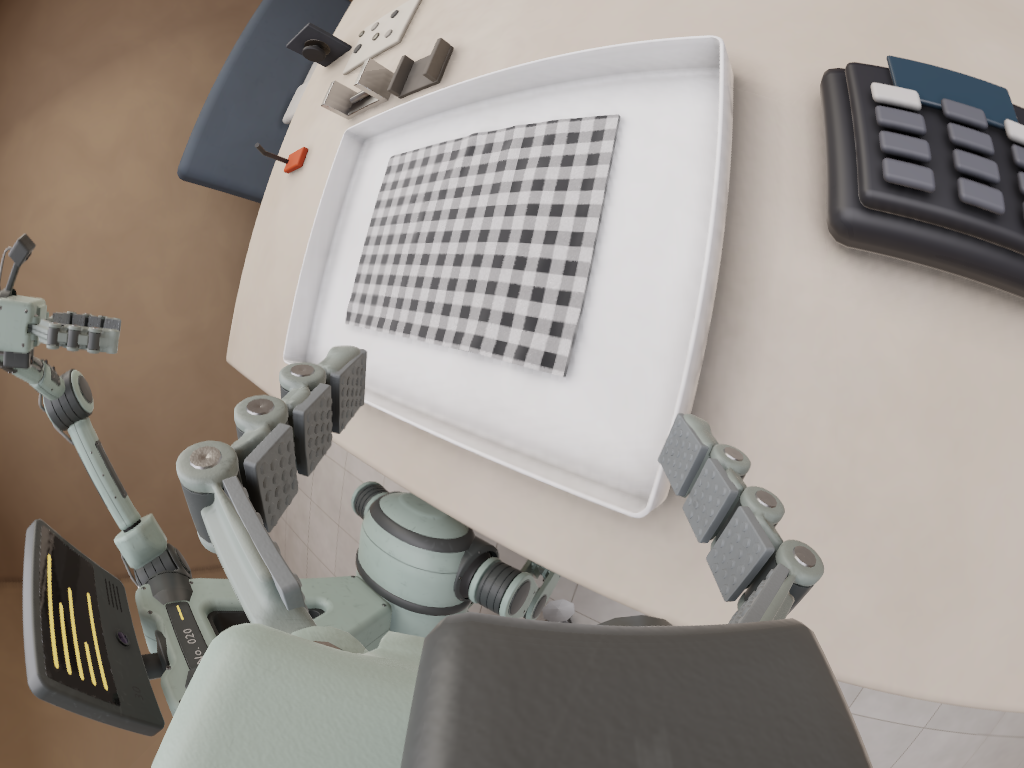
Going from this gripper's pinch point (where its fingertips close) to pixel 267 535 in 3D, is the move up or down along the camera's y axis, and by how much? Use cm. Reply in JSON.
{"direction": "down", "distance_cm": 1.8}

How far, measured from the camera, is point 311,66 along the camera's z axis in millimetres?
1501

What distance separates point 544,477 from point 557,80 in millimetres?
407

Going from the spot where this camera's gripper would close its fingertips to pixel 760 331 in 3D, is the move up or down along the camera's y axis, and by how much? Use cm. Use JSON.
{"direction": "up", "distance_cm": 4.7}

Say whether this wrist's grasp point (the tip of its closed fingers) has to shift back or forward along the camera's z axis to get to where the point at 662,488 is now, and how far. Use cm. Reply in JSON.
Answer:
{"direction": "forward", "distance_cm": 11.8}

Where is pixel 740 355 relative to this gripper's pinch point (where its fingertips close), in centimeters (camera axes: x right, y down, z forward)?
(16.5, -3.0, 12.3)

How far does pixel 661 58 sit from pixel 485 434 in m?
0.406

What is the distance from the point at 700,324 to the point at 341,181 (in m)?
0.601

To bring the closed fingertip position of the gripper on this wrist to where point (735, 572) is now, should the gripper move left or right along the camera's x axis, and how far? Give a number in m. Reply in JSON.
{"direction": "right", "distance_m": 0.057}

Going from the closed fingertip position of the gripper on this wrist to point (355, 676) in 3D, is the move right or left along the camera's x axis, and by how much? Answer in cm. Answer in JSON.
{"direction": "left", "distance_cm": 2.0}

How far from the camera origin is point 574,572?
336mm

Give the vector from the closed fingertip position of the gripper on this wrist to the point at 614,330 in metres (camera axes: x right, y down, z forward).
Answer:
(0.080, -0.053, 0.179)

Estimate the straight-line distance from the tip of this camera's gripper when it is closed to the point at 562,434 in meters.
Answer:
0.207

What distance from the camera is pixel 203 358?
1.926 meters

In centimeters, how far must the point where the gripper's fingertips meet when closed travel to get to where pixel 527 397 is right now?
22.4

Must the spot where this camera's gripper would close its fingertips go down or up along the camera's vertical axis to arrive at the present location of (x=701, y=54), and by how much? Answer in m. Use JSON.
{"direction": "up", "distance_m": 0.305}

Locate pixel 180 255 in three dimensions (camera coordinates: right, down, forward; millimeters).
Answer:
(-1813, -703, 1673)

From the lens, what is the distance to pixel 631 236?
324 millimetres

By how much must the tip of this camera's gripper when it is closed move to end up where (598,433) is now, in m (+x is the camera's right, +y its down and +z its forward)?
(0.067, 0.032, 0.181)

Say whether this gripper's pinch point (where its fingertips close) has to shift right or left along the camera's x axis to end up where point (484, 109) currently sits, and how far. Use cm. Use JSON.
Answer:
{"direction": "left", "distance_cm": 3.8}
